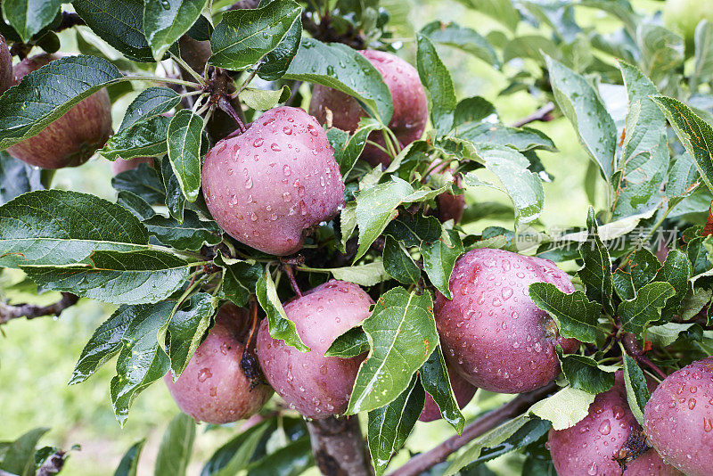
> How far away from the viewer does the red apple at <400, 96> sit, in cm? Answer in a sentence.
It's 57.2 cm away.
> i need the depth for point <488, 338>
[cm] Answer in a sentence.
It's about 47.3 cm away.
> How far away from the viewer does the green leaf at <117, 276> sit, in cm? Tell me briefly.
46.6 cm or so.
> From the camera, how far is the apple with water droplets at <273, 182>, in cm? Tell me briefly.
45.7 cm, roughly.
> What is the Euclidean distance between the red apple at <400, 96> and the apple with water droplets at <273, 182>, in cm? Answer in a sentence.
I get 14.9 cm.
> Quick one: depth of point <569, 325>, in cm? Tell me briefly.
Approximately 47.0 cm.
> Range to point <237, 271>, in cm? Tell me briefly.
Looks like 48.8 cm.
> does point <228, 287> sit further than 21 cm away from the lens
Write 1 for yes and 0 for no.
1
